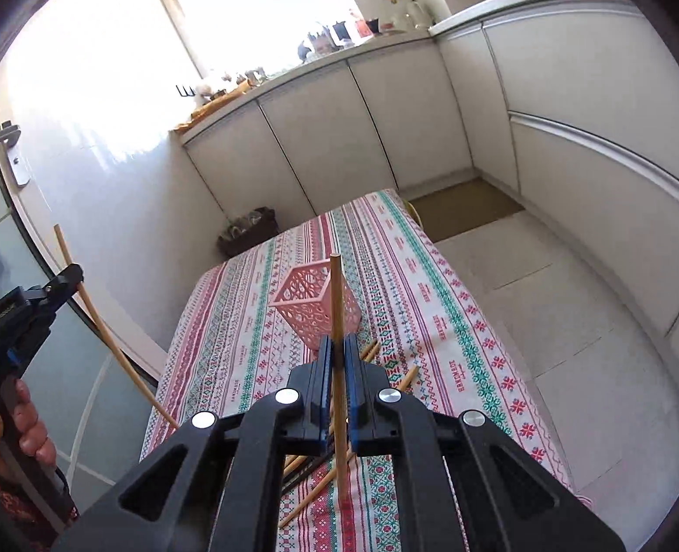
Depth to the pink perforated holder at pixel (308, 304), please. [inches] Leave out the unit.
12
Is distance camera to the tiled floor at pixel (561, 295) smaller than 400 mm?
no
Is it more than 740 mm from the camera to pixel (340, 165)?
yes
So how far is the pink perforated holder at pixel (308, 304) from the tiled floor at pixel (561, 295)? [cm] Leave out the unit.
70
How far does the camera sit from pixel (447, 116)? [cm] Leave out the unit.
98
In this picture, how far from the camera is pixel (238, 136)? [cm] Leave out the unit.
100
